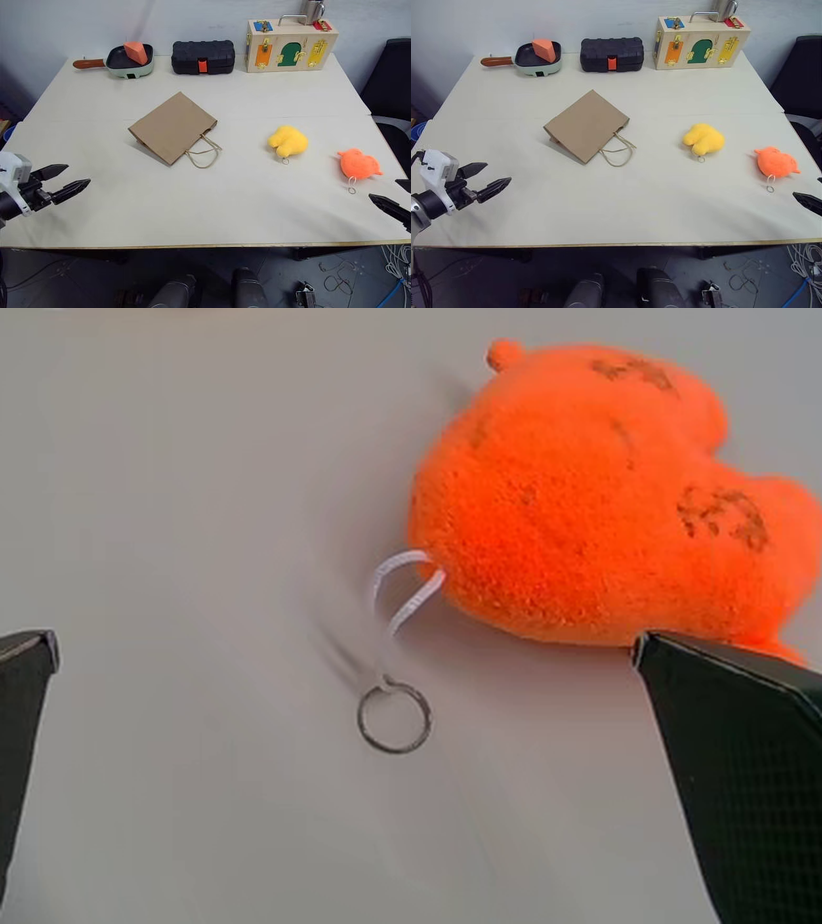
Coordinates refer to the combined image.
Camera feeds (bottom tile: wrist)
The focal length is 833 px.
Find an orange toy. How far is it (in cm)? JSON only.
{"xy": [594, 502], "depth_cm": 17.3}
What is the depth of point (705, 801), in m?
0.086
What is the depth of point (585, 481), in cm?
17.4
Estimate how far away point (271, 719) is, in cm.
19.8
